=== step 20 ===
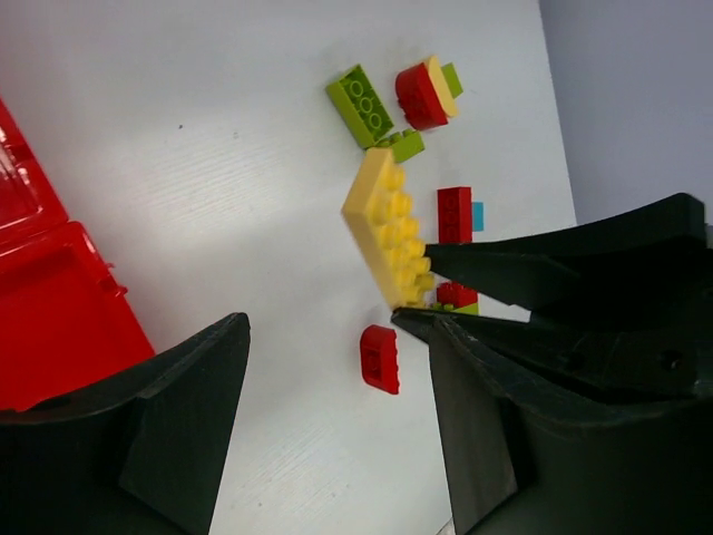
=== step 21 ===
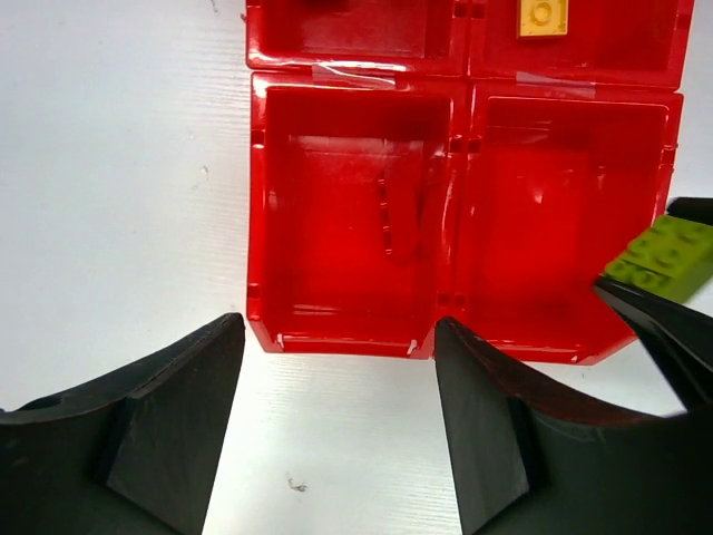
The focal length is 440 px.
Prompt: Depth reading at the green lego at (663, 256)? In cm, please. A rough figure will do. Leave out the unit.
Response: 20

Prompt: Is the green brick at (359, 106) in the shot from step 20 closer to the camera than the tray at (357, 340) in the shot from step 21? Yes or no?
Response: No

